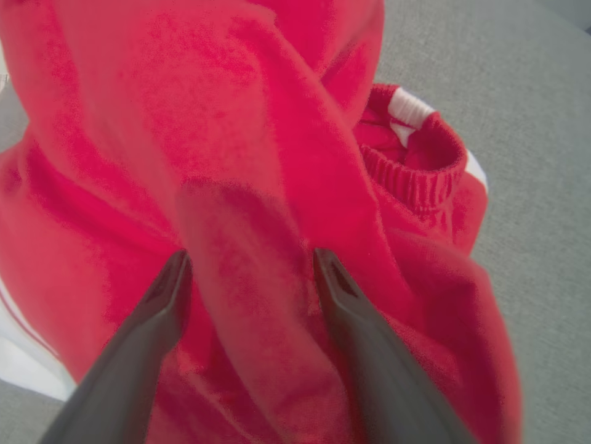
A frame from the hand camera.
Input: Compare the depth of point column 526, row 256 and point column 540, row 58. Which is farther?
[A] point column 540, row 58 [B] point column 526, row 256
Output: A
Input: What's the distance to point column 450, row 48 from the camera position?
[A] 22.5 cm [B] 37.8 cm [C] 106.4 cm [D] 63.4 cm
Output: A
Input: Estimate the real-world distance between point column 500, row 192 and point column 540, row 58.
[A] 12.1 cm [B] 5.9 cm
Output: A
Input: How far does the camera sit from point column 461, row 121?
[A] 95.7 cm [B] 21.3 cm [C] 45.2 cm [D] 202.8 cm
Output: B
